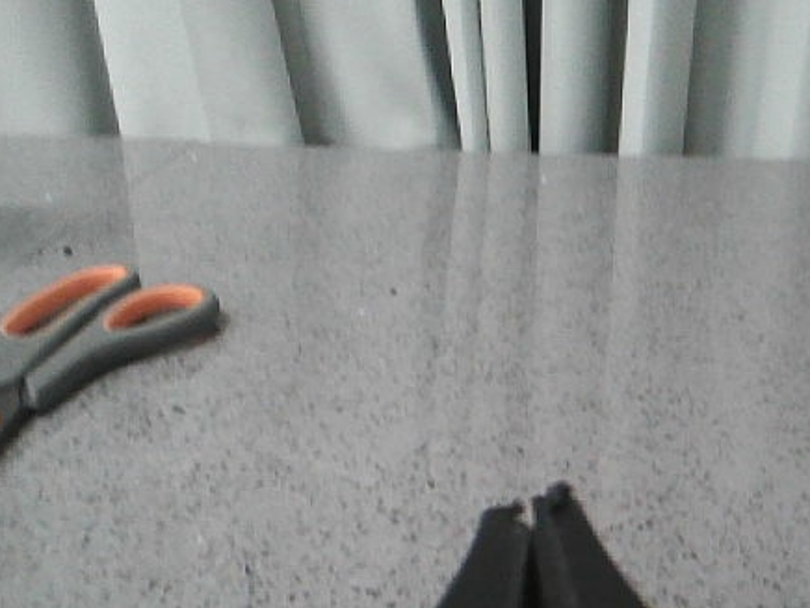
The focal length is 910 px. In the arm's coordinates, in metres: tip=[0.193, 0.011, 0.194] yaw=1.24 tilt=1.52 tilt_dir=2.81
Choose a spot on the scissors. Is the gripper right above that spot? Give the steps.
Scissors: at (91, 322)
Spot straight below the gripper: below the image
Gap right in the image ≈ -0.171 m
Gap up in the image ≈ 0.237 m
Image right, in the arm's axes = (cos(yaw), sin(yaw)) = (cos(1.24), sin(1.24)) = (0.325, 0.946)
Image up, in the arm's axes = (-sin(yaw), cos(yaw)) = (-0.946, 0.325)
Move = gap right × image right + gap up × image up = -0.171 × (0.325, 0.946) + 0.237 × (-0.946, 0.325) = (-0.280, -0.085) m
New position = tip + move = (0.193, 0.011) + (-0.280, -0.085) = (-0.087, -0.074) m
Length of the move = √((-0.280)² + (-0.085)²) = 0.293 m
Lined up (within 0.02 m)? 0.293 ≥ 0.02, so no
